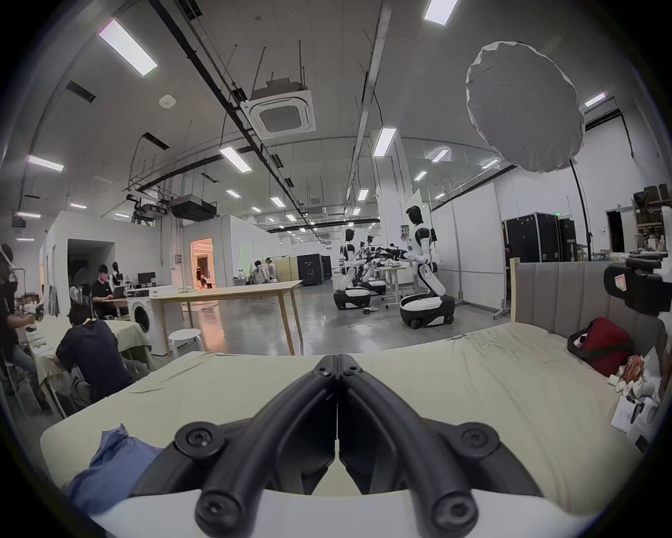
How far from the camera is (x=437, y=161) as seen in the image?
674.4 centimetres

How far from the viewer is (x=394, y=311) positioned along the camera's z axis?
3.22 m

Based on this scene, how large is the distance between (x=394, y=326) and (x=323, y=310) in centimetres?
182.7

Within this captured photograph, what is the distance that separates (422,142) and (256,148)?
5830 millimetres

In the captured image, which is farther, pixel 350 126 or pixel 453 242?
pixel 350 126

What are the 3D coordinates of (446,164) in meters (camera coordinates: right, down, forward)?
(4.785, -4.560, 7.005)

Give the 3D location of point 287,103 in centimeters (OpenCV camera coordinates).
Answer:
(-71.0, -240.8, 217.9)

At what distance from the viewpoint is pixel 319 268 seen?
8.41m

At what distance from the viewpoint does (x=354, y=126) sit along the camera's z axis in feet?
16.90

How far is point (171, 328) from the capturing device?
1851mm

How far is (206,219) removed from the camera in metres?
6.36

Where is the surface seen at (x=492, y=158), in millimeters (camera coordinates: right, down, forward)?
(6786, -4854, 5998)

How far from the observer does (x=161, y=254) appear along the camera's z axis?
5.54m

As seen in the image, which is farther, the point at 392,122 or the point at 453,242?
the point at 392,122

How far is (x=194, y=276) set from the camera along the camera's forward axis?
21.074 feet

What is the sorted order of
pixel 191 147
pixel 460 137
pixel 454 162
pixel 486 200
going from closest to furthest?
pixel 486 200 < pixel 191 147 < pixel 460 137 < pixel 454 162

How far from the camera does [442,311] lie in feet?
7.15

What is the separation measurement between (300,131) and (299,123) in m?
0.22

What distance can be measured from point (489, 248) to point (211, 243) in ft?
26.32

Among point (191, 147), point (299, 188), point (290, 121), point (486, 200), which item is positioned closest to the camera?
point (486, 200)

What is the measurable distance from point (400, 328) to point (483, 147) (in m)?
8.40

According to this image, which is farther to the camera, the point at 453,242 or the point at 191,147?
the point at 191,147

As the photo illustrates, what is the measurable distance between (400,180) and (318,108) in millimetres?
3269
